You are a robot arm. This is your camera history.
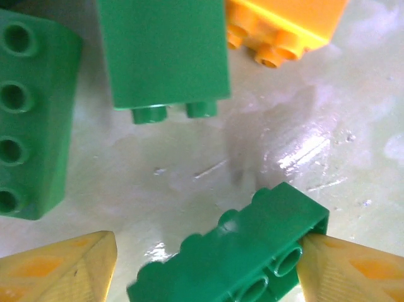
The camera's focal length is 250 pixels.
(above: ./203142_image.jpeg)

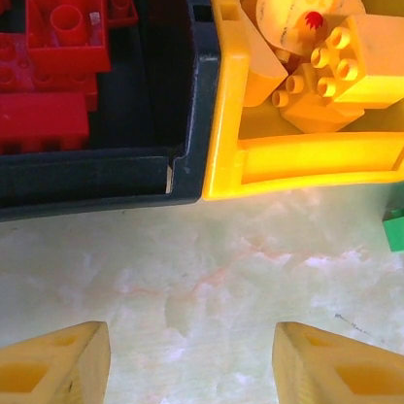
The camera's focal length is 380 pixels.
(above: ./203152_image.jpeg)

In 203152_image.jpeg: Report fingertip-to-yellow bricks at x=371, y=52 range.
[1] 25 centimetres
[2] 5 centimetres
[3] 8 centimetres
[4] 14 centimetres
4
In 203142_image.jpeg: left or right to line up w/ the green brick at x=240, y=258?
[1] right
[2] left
1
